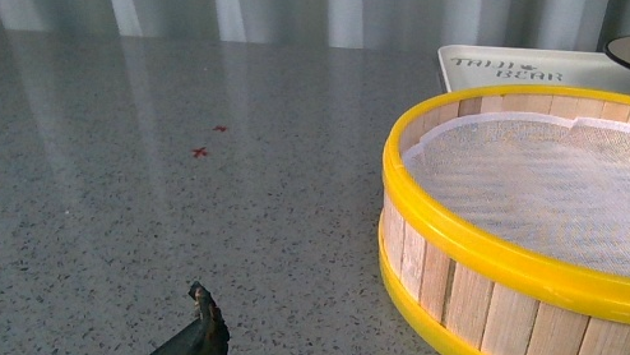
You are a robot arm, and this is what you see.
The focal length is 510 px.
how far to strafe and how far to raise or lower to aim at the steamer basket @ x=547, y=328
Say it as you would aloud.
two inches to the right, two inches down
Find the depth of the steamer basket. Say it as you would aloud.
seven inches
